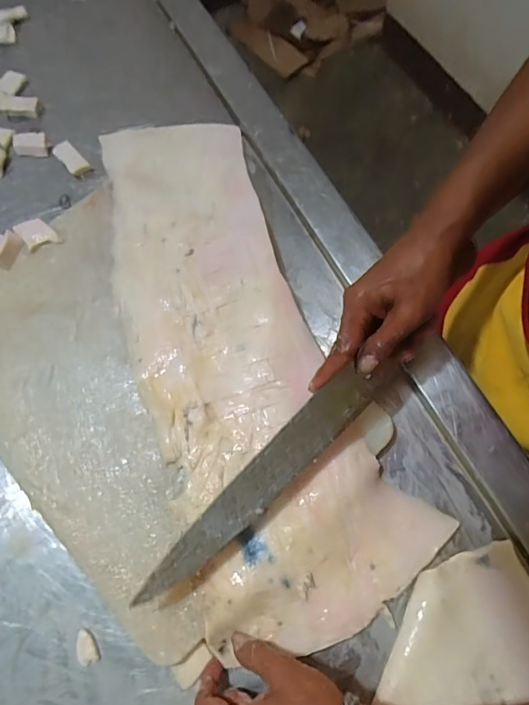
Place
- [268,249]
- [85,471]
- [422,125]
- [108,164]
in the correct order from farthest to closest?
[422,125] > [108,164] > [268,249] > [85,471]

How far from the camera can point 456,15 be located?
4.715 ft

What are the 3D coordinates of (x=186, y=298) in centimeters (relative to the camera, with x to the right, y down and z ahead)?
(-8.1, -5.6, 47.7)

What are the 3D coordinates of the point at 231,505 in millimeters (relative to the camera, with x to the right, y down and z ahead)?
(-27, 127, 379)

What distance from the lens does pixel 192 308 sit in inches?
18.69

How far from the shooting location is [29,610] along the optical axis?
413mm

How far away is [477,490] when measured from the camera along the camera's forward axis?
1.386 feet

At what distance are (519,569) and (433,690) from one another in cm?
12.3

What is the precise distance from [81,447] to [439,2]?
1.713m

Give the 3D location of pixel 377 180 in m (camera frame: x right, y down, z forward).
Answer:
(0.383, -0.583, 1.558)

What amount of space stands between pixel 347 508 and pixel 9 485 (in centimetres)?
32.5

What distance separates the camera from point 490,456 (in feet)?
1.380

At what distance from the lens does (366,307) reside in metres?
0.370

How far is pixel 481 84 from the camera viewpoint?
146.9cm

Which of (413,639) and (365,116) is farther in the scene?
(365,116)

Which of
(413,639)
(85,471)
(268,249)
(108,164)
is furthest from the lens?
(108,164)

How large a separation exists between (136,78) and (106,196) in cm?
22.3

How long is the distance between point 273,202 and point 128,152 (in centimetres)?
19.5

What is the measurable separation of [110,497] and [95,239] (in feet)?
0.933

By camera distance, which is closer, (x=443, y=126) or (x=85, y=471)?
(x=85, y=471)

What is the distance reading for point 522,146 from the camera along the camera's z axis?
361 millimetres

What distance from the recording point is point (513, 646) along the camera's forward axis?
1.227ft
